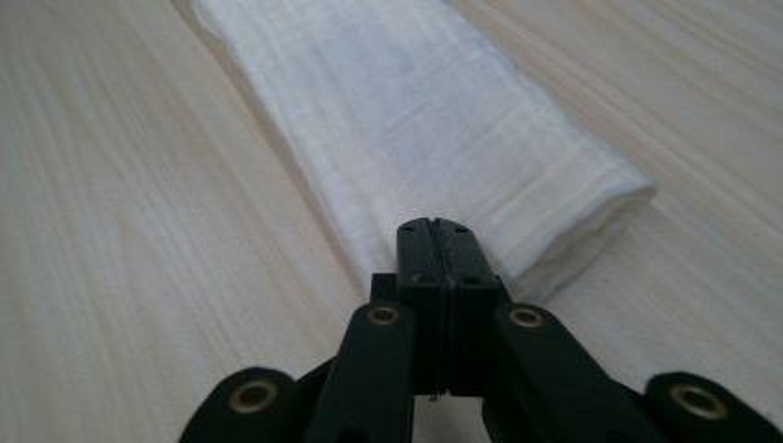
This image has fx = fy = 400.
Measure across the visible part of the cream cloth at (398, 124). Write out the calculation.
Physical span: about 8.0 cm
Edge pixels: (323, 211), (479, 33)
Apparent span = sqrt((479 - 323)^2 + (211 - 33)^2) = 237 px
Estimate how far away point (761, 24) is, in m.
0.14
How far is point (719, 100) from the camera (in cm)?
13.1
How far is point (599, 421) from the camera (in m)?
0.05
